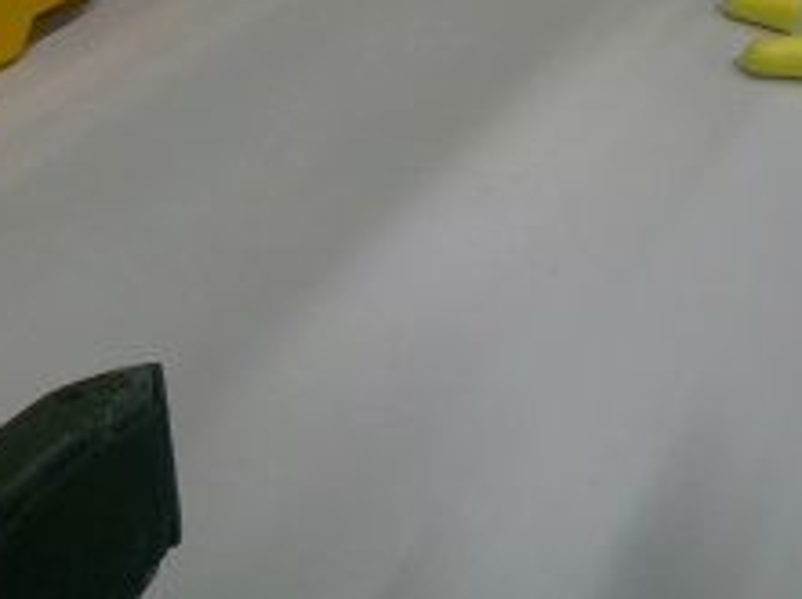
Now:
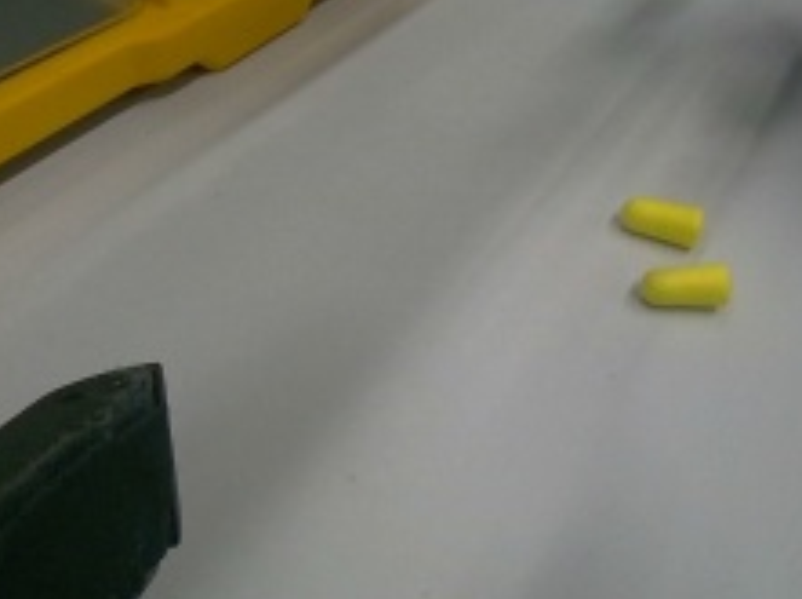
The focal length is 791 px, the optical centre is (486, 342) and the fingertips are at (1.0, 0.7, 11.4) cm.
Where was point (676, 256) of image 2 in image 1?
[778, 35]
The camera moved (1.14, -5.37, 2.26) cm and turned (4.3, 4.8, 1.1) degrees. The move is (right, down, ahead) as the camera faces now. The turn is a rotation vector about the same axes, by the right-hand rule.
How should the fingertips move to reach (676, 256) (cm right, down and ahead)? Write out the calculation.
In image 1: (778, 35)
Lens distortion: small
Corrected for the turn = (778, 35) rotated by (-4.3, -4.8, -1.1) degrees = (693, 104)
Parallax in y = 104 - 256 = -152 px
Pixels from centre = 104 - 342 = -238 px
Depth = (focal length · move down - pixels from centre · move ahead) / parallax = (791 · (-5.37) - (-238) · 2.26) / (-152) = (-4247.67 - (-537.88)) / (-152) = -3709.79 / (-152) = 24.4 cm
Right of the camera = (x - centre x) · depth / focal length = (676 - 486) · 24.4 / 791 = 5.9 cm
Down from the camera = (y - centre y) · depth / focal length = (256 - 342) · 24.4 / 791 = -2.7 cm
Offset = (right, down, depth) - fingertips = (5.9, -2.7, 24.4) - (1.0, 0.7, 11.4) = (4.9, -3.4, 13.0) cm
Between the fingers? no
